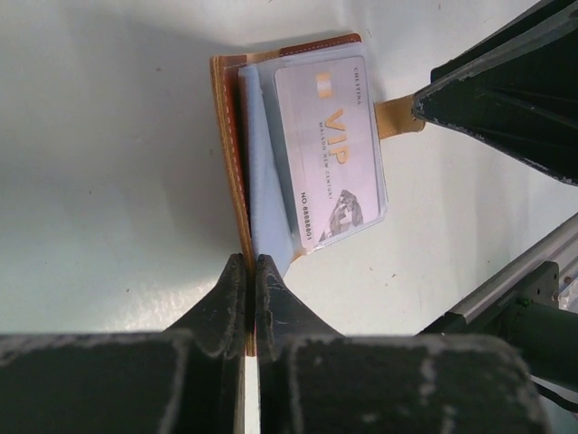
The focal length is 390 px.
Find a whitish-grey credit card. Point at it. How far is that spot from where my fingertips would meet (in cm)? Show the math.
Where the fingertips would meet: at (252, 265), depth ≈ 14.9 cm
Whitish-grey credit card: at (322, 89), depth ≈ 17.8 cm
Ahead = object depth - fingertip depth = 17.8 - 14.9 = 2.9 cm
Right of the fingertips ≈ 3.2 cm
Down from the fingertips ≈ -7.7 cm
Total distance = sqrt(ahead^2 + right^2 + down^2) = sqrt(2.9^2 + 3.2^2 + (-7.7)^2) = 8.8 cm
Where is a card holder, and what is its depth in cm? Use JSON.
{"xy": [396, 122], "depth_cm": 22.6}
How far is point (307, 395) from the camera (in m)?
0.031
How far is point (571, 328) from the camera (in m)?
0.308
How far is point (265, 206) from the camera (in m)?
0.156
